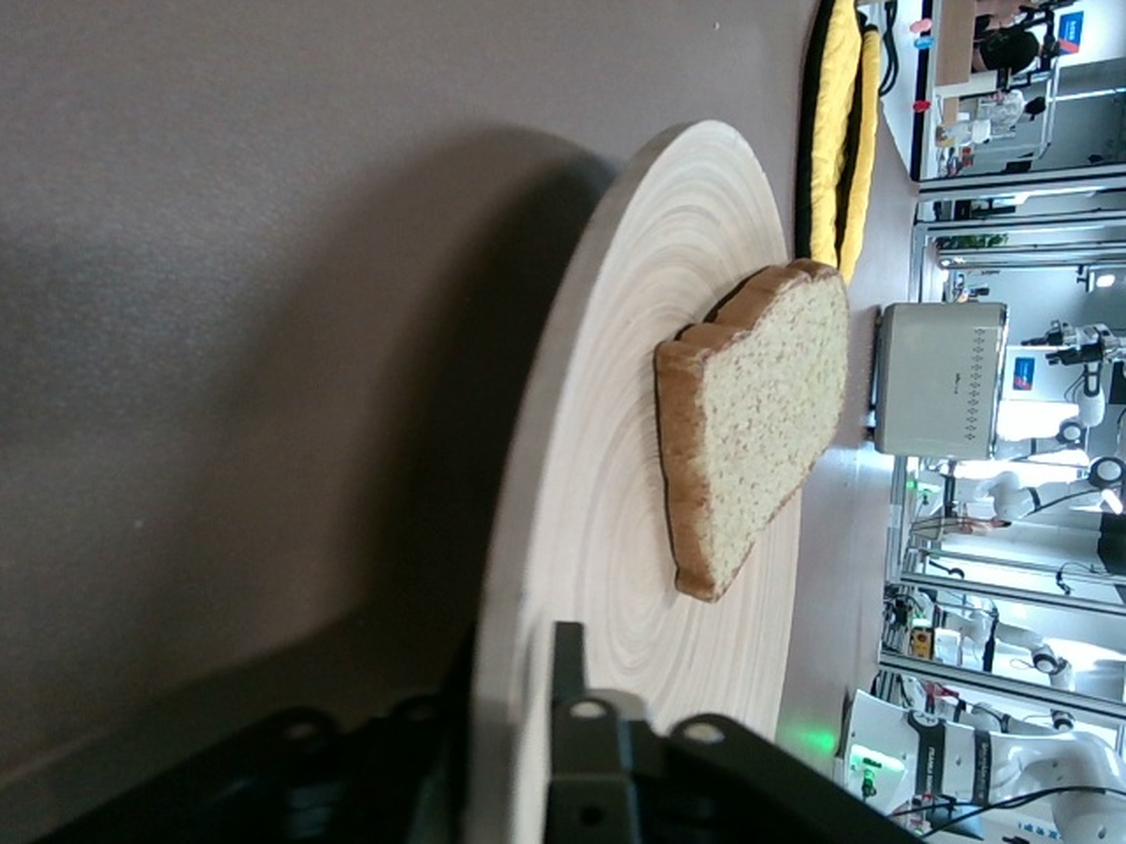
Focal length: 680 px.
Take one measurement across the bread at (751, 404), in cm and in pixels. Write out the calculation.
Actual span ≈ 11.7 cm
Endpoints: (751, 278), (751, 551)
Span in the image = 551 − 278 = 273 px
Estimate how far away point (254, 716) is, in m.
0.136
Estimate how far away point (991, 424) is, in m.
1.015
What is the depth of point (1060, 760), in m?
1.003
